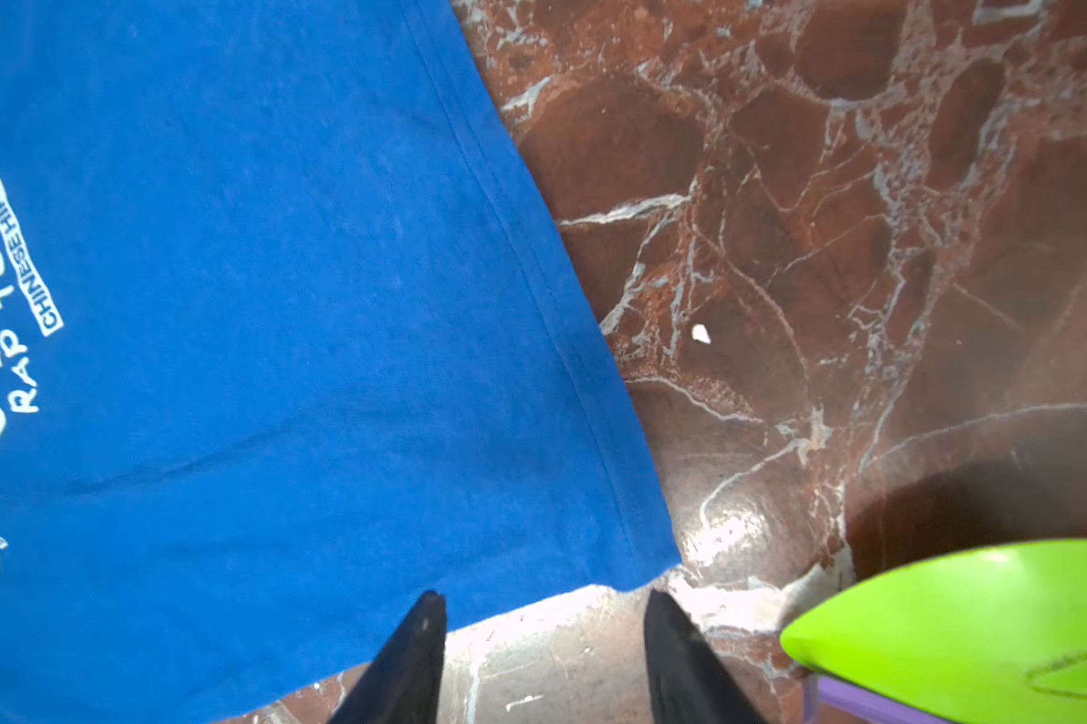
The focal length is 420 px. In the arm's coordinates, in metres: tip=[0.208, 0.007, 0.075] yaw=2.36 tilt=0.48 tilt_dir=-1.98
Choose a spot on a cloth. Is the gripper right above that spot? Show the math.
Cloth: pixel (296, 411)
Where the gripper would land: (568, 507)
Offset right in the picture ≈ -0.115 m
Offset up in the picture ≈ 0.032 m
Picture right, in the arm's axes = (cos(yaw), sin(yaw)) = (cos(2.36), sin(2.36)) = (-0.710, 0.704)
Picture up, in the arm's axes = (-sin(yaw), cos(yaw)) = (-0.704, -0.710)
Move = offset right × picture right + offset up × picture up = -0.115 × (-0.710, 0.704) + 0.032 × (-0.704, -0.710) = (0.059, -0.104) m
Target = tip + move = (0.208, 0.007) + (0.059, -0.104) = (0.267, -0.097) m
Length of the move = √(0.059² + (-0.104)²) = 0.120 m
Lined up (within 0.02 m)? 0.120 ≥ 0.02, so no
